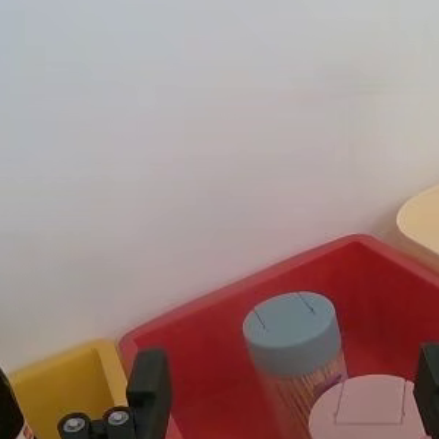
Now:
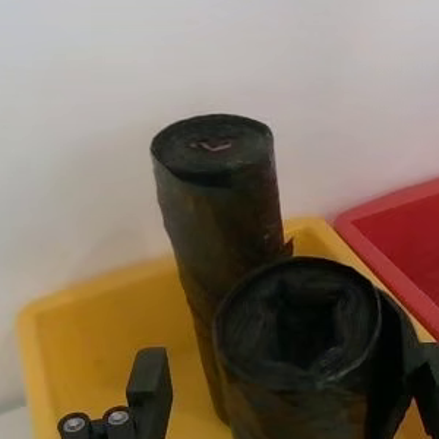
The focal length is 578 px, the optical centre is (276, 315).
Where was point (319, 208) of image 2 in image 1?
[104, 332]
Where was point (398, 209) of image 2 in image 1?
[187, 321]
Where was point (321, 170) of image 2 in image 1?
[91, 298]
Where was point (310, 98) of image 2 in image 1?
[53, 237]
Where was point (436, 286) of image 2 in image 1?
[256, 388]
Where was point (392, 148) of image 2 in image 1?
[167, 265]
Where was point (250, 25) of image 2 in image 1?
out of view
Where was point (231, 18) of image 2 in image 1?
out of view
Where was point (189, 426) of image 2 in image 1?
out of view
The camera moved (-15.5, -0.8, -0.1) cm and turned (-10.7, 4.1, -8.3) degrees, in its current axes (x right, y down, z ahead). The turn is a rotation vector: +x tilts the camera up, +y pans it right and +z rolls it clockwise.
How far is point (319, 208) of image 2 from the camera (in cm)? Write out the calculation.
Same point in image 1: (104, 332)
Lens distortion: small
Without the rotation = (104, 332) rotated by (10.7, -4.1, 8.3) degrees = (62, 193)
Disparity in x = 62 - 319 = -257 px
Pixels from centre = 62 - 276 = -214 px
Depth = (focal length * move right - pixels from centre * move ahead) / disparity = (578 * (-15.5) - (-214) * (-0.1)) / (-257) = (-8959 - 21.4) / (-257) = -8980.4 / (-257) = 34.9 cm
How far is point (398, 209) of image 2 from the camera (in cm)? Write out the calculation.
Same point in image 1: (187, 321)
Lens distortion: small
Without the rotation = (187, 321) rotated by (10.7, -4.1, 8.3) degrees = (150, 195)
Disparity in x = 150 - 398 = -248 px
Pixels from centre = 150 - 276 = -126 px
Depth = (focal length * move right - pixels from centre * move ahead) / disparity = (578 * (-15.5) - (-126) * (-0.1)) / (-248) = (-8959 - 12.6) / (-248) = -8971.6 / (-248) = 36.2 cm
